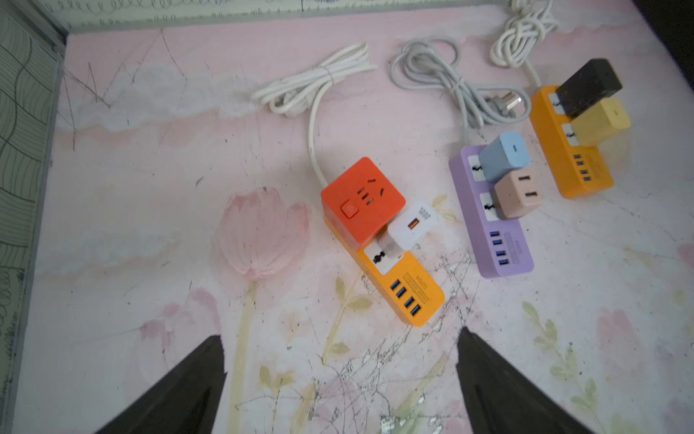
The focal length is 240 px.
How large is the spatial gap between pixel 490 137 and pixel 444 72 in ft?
0.374

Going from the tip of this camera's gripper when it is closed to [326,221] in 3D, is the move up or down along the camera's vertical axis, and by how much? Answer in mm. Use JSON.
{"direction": "up", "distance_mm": 38}

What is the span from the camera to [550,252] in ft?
1.037

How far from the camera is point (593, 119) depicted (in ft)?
1.031

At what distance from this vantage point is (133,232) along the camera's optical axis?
0.287m

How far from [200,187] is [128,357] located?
185 mm

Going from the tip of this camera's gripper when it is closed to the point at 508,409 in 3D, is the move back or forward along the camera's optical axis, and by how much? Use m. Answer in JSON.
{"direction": "back", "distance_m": 0.026}

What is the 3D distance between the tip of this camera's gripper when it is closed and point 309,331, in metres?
0.194

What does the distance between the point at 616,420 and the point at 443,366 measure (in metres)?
0.194

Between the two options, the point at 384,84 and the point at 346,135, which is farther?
the point at 384,84

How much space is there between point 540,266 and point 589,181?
0.125m

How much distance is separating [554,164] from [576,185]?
4.1 cm

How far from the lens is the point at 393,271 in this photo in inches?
10.52

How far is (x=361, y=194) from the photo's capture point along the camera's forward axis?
0.225 m

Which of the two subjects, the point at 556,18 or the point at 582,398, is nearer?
the point at 582,398

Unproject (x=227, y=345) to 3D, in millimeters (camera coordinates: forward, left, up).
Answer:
(261, 122, -134)

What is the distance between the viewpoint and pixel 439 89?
38.1 centimetres

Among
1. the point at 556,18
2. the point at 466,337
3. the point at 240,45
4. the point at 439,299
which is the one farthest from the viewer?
the point at 556,18

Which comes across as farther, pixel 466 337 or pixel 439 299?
pixel 439 299

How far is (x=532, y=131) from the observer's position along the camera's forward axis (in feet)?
1.220

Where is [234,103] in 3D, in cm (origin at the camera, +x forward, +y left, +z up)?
(34.4, 15.1, 14.3)

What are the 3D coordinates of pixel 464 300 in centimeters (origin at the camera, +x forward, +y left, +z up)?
(29.2, -14.8, -10.0)

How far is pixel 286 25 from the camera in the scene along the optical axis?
397 mm

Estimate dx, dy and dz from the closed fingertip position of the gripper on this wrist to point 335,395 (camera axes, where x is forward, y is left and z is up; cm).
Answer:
(15.9, 0.7, -13.0)

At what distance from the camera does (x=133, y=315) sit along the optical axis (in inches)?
10.36

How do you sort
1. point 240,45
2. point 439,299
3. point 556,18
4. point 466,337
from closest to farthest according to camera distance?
1. point 466,337
2. point 439,299
3. point 240,45
4. point 556,18

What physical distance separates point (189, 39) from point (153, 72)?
74 millimetres
